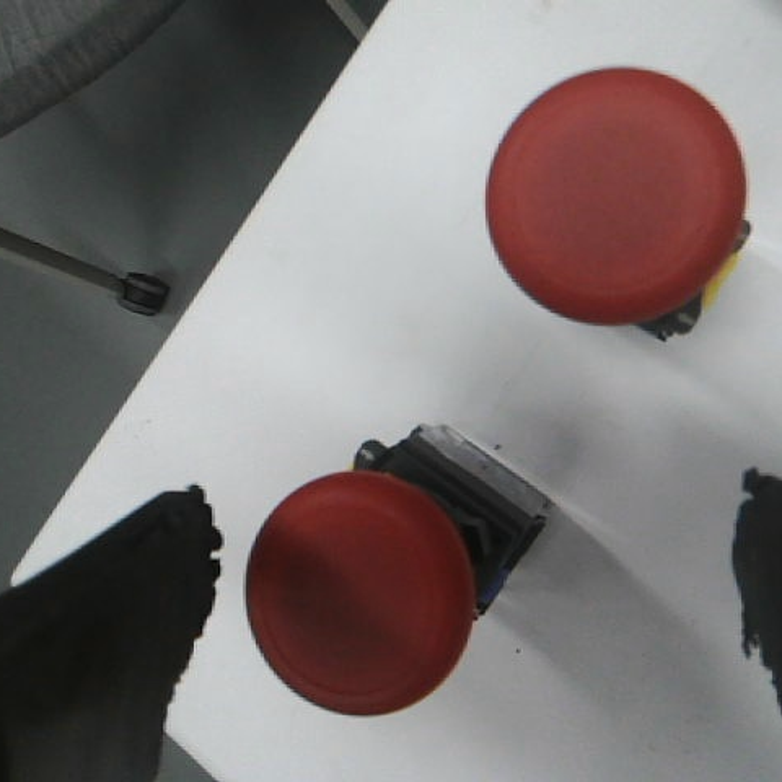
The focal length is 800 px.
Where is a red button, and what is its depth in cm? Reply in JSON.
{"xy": [619, 186], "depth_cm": 11.8}
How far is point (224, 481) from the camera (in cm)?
21.5
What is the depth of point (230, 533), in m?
0.214
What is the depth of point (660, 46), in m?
0.190
